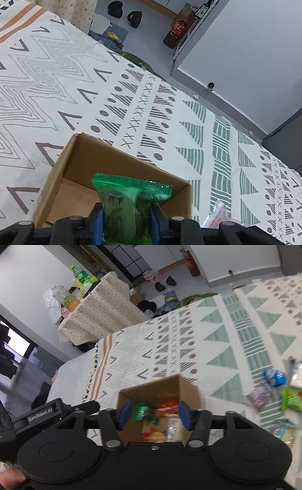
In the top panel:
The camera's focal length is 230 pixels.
(1) Do you think the open cardboard box seen at <80, 163> or the green translucent snack packet seen at <129, 209> is closer to the camera?
Solution: green translucent snack packet
(2) From this vantage point, how far off is point <273, 144>, in millimetres?
Solution: 1637
(3) Estimate depth: point <202, 124>. [millimetres]
Solution: 570
(4) Find the depth of point <206, 214>. [millimetres]
Solution: 394
(5) How far away does point <89, 186> sit from the point where this was shot, in millimetres?
Solution: 298
(6) For point <32, 186> and point <133, 143>, which is farther from the camera?
Solution: point <133, 143>
(7) Tell me the distance between the camera and point <89, 115>. [millimetres]
Solution: 413
(8) distance the open cardboard box seen at <80, 163> and the green translucent snack packet seen at <129, 209>
[millimetres]
Solution: 160
